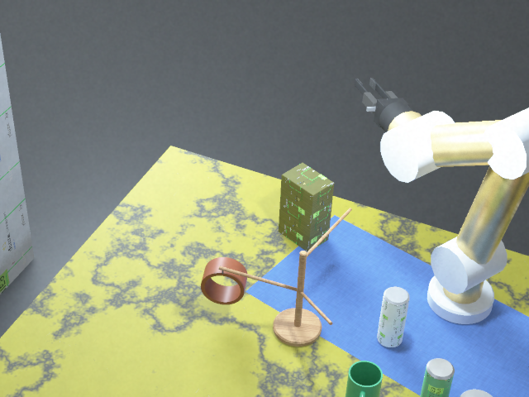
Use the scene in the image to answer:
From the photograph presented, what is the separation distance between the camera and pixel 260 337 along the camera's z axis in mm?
2131

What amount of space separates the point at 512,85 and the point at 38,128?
6.130 ft

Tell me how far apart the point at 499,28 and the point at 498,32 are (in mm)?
38

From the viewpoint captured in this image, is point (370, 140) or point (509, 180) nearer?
point (509, 180)

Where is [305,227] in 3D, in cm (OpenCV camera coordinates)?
(9.3, 6.5, 230.0)

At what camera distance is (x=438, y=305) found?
2.179 metres

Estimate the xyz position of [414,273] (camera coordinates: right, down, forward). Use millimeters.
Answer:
(339, 169, 2297)

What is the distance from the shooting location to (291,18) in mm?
4423

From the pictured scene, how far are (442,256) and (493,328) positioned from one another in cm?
20.1

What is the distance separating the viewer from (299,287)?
81.26 inches

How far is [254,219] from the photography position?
7.939 ft

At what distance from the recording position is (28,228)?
3.123 metres

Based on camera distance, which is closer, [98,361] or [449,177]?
[98,361]

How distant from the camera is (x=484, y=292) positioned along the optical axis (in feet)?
7.245

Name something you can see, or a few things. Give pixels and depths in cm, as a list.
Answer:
- box [305, 206]: 226.5 cm

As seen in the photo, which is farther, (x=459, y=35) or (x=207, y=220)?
(x=459, y=35)

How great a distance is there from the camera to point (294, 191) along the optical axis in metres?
2.270

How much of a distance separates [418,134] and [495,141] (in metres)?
0.151
